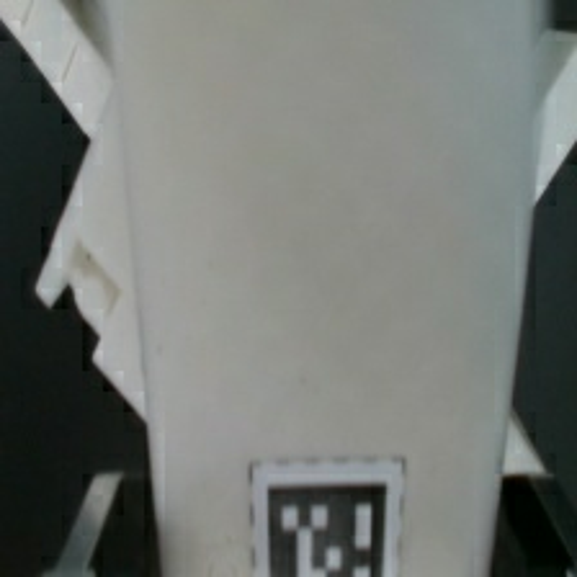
[request] what depth is the point at (86,392) at
Use m.
[reply] 0.24 meters
[request] Distance of the point at (83,385) from camera < 0.3 meters?
[reply] yes
[request] In this image, which is closer: the point at (65,302) or the point at (91,112)?
[reply] the point at (91,112)
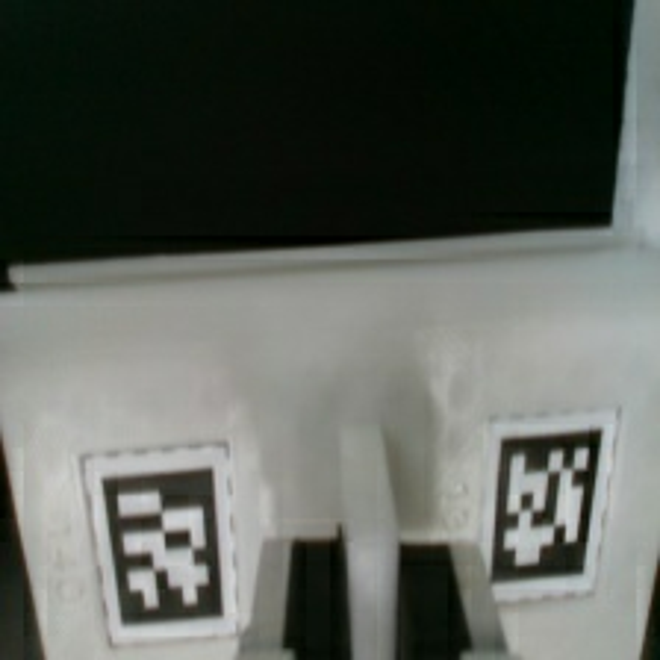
[request] what depth is the point at (520,608) at
Use m.
[reply] 0.10 meters
[request] Distance of the point at (33,428) from camera < 0.19 meters?
[reply] yes
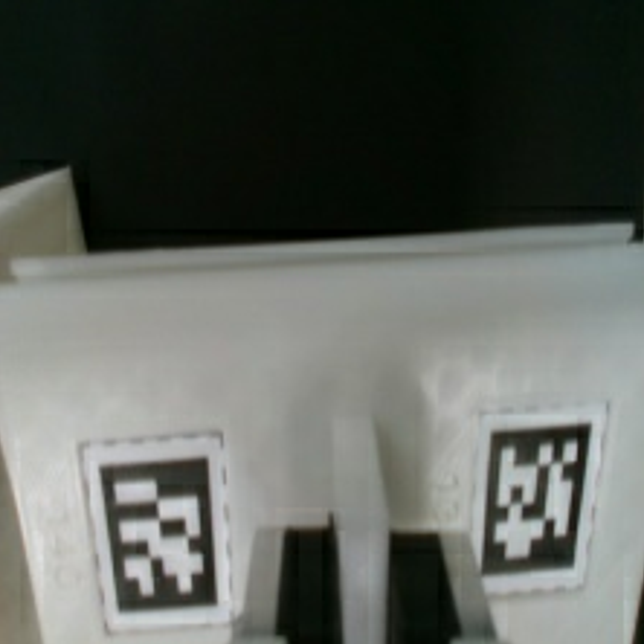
[request] what depth is the point at (369,166) at
Use m.
[reply] 0.15 meters
[request] Distance of the point at (564,76) from camera < 0.27 meters?
[reply] yes
